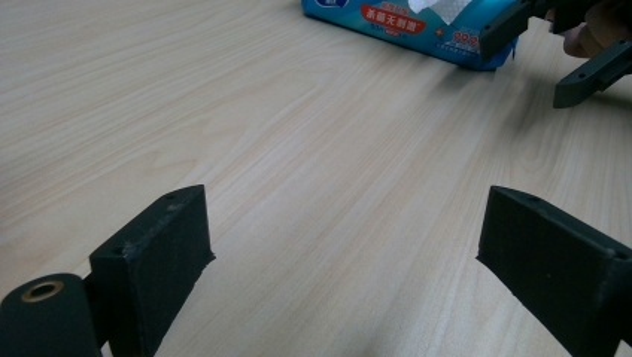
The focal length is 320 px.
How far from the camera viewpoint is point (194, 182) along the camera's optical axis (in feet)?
0.581

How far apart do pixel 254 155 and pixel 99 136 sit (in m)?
0.093

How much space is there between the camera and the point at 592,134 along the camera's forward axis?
25.4 cm

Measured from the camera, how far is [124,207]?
0.530 ft

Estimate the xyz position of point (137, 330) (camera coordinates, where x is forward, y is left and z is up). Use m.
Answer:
(0.062, 0.034, -0.029)

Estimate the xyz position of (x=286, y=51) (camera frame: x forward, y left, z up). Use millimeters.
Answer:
(282, 25, 111)

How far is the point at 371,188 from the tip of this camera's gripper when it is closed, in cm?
7.9

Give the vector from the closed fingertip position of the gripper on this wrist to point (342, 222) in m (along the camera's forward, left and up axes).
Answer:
(0.058, -0.004, -0.016)

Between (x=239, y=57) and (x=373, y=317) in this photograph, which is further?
(x=239, y=57)

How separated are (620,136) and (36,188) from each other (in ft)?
1.308

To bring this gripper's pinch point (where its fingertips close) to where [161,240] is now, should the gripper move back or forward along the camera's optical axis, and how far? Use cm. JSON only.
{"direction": "back", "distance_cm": 4.5}

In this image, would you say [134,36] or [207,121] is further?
[134,36]

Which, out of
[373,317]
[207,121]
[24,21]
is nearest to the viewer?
[373,317]

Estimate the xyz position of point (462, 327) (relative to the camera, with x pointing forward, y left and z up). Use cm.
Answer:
(14.2, -6.5, -6.6)

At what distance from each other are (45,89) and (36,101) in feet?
0.044

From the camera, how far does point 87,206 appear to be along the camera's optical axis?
16.0 cm

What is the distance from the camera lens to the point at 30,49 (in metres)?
0.241

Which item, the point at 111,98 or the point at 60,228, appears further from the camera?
the point at 111,98

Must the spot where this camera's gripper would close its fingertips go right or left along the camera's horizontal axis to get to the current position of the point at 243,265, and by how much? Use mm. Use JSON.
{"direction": "left", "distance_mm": 43}

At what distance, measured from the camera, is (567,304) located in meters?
0.069

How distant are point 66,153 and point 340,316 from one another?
0.566 ft

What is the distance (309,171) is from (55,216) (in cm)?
12.9

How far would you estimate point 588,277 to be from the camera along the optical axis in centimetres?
6.5

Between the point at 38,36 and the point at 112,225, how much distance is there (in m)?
0.207

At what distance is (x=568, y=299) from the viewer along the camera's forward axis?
6.9 cm

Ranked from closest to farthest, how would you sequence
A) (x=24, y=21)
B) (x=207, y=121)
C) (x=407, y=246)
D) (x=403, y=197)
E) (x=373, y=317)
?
(x=373, y=317) < (x=407, y=246) < (x=403, y=197) < (x=207, y=121) < (x=24, y=21)

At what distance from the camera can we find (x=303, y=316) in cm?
13.7
